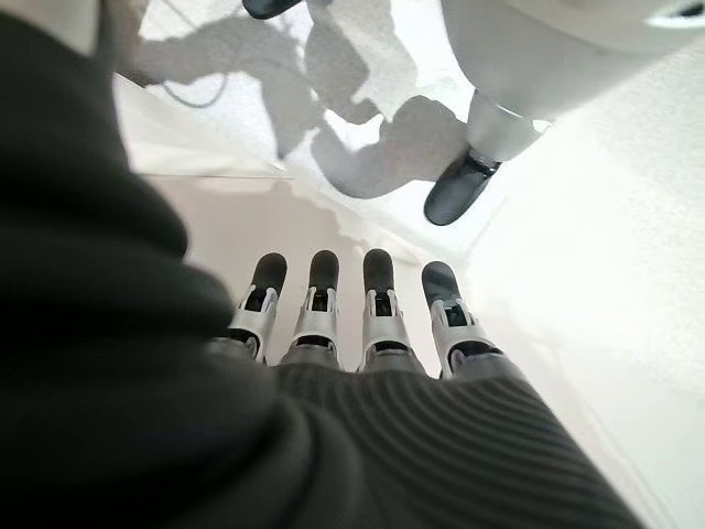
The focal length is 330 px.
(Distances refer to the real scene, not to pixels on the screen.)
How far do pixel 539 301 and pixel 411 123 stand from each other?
0.351m

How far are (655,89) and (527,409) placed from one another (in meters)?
0.631

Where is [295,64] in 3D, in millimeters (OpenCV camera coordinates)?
(-45, -324, 523)

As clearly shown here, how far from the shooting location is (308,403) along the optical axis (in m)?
0.061

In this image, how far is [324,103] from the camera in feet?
1.731

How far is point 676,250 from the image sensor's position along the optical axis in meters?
0.476

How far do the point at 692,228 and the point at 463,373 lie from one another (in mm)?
640

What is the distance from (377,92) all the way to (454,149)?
0.149 m

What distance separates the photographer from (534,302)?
21.02 inches

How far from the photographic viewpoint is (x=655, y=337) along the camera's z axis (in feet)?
1.662

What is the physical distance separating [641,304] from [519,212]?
23.7cm

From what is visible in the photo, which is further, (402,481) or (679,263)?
(679,263)

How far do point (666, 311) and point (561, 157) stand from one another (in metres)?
0.292

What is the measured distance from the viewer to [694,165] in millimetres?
448

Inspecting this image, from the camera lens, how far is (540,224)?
1.665 feet

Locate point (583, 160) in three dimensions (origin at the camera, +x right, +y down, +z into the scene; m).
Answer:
(0.379, -0.157, 0.478)

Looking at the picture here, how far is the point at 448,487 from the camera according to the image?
4.9cm

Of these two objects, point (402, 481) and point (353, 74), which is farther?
point (353, 74)

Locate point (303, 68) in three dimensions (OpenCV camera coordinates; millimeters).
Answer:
(-33, -316, 522)

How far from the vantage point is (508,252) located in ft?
1.723
